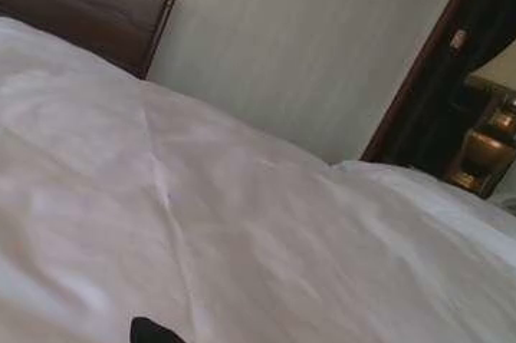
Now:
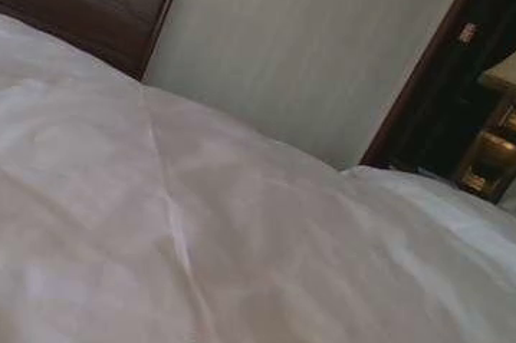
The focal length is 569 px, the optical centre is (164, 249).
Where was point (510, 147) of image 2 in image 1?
[497, 145]
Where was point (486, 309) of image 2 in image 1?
[447, 267]
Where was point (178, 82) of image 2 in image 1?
[178, 89]
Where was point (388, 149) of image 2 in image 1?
[386, 149]
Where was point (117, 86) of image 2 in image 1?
[114, 78]
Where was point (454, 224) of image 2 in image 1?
[434, 208]
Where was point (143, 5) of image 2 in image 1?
[142, 13]
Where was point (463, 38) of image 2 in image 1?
[454, 44]
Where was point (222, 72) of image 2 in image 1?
[220, 79]
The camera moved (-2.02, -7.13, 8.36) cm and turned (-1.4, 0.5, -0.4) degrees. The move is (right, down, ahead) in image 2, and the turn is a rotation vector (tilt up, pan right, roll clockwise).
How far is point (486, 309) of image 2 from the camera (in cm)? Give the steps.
Same point in image 1: (447, 267)
Lens distortion: small
Corrected for the turn = (447, 267) rotated by (1.4, -0.5, 0.4) degrees = (441, 255)
Shift in y = 255 - 309 = -54 px
Pixels from centre = 255 - 249 = 6 px
Depth = (focal length · move down - pixels from centre · move ahead) / shift = (569 · (-7.13) - 6 · 8.36) / (-54) = (-4056.97 - 50.16) / (-54) = -4107.13 / (-54) = 76.1 cm
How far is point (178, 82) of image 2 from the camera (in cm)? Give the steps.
Same point in image 1: (178, 89)
Lens distortion: small
Corrected for the turn = (178, 89) rotated by (1.4, -0.5, 0.4) degrees = (174, 74)
Shift in y = 74 - 82 = -8 px, too small to triangulate
Depth by eye ≈ 327.3 cm
